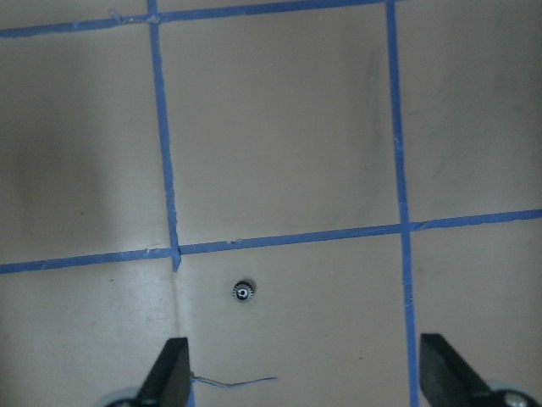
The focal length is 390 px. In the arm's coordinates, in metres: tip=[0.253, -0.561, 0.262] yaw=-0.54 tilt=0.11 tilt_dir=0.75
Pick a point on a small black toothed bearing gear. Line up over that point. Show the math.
Small black toothed bearing gear: pixel (243, 290)
Going straight down, the gripper lands at: (277, 256)
Gap right in the picture ≈ -0.037 m
Gap up in the picture ≈ -0.035 m
Picture right, in the arm's axes = (cos(yaw), sin(yaw)) = (cos(-0.54), sin(-0.54)) = (0.858, -0.514)
Picture up, in the arm's axes = (-sin(yaw), cos(yaw)) = (0.514, 0.858)
Move = gap right * picture right + gap up * picture up = -0.037 * (0.858, -0.514) + (-0.035) * (0.514, 0.858) = (-0.050, -0.011) m
New position = tip + move = (0.253, -0.561) + (-0.050, -0.011) = (0.203, -0.572) m
Distance to move = sqrt((-0.050)^2 + (-0.011)^2) = 0.051 m
Lined up before moving (within 0.02 m)? 0.051 >= 0.02, so no
